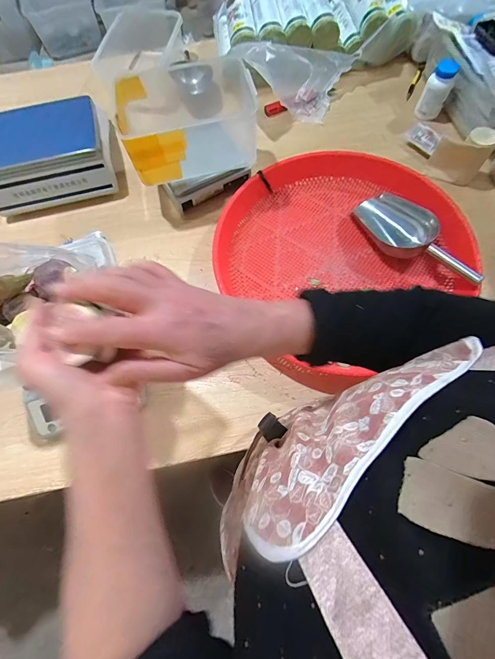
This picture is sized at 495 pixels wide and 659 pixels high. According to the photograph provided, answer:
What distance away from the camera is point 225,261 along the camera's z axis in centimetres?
66.5

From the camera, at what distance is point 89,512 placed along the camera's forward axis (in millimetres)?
213

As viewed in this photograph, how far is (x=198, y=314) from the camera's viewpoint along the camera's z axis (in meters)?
0.240

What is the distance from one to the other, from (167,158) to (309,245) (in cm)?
34.2

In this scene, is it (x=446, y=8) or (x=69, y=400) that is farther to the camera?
(x=446, y=8)

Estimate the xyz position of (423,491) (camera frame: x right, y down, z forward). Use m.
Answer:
(0.097, 0.089, 0.175)

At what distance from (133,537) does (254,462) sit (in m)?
0.224

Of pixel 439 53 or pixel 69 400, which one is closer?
pixel 69 400

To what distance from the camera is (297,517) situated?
20.7 centimetres

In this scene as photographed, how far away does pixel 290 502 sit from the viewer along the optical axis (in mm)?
219

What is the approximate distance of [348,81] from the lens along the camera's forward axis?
877 millimetres

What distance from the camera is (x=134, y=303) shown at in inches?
9.06

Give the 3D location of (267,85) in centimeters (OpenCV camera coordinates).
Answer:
(4.8, -58.7, 76.6)

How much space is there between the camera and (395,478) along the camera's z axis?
0.625 feet

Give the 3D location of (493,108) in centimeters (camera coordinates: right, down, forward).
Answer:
(50.1, -45.1, 64.9)

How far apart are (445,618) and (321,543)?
7.0cm

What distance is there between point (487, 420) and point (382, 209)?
1.996ft

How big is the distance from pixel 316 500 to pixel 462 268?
0.547 meters

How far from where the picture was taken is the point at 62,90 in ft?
3.078

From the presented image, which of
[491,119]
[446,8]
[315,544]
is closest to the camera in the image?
[315,544]

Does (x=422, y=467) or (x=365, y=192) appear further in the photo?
(x=365, y=192)

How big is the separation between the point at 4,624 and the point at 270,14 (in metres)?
2.096

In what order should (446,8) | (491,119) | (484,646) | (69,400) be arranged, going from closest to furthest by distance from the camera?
1. (484,646)
2. (69,400)
3. (491,119)
4. (446,8)
